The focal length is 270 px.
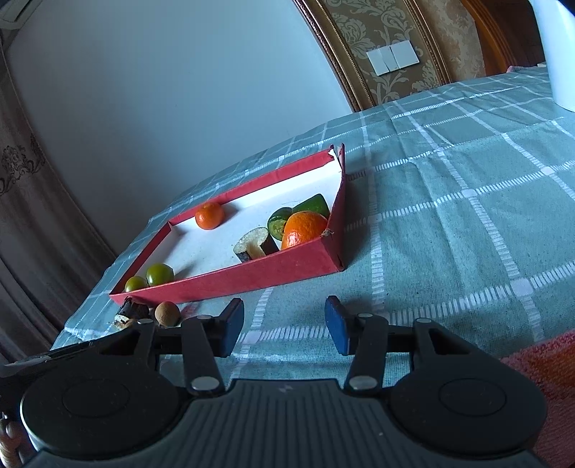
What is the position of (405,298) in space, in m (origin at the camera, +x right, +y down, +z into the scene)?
(0.071, 0.034, 0.145)

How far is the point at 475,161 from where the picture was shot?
0.697 feet

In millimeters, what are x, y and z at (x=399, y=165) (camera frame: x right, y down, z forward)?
(131, -85, 281)

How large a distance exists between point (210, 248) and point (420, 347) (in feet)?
1.01

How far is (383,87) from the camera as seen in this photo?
737 mm

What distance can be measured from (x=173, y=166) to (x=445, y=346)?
106.4 centimetres

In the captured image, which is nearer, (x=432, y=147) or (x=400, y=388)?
(x=400, y=388)

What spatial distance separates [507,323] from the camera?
0.314 feet

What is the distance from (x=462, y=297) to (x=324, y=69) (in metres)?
0.89

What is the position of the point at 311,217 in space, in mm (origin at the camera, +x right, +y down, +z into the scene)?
(19, -16, 197)

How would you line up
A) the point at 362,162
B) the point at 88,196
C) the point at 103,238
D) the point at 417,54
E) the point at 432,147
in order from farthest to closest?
1. the point at 103,238
2. the point at 88,196
3. the point at 417,54
4. the point at 362,162
5. the point at 432,147

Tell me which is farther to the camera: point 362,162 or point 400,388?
point 362,162

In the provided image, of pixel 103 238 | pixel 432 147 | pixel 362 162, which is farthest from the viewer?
pixel 103 238

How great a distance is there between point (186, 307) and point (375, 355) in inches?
9.09

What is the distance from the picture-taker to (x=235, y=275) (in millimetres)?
214

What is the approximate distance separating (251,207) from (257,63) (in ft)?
2.21

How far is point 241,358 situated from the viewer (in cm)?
17.1

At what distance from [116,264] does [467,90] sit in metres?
0.89

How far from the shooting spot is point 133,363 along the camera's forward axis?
5.8 centimetres

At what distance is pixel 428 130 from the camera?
32.2 cm

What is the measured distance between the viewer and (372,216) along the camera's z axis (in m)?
0.23

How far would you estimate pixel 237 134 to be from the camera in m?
0.90

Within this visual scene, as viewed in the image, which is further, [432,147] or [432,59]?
[432,59]
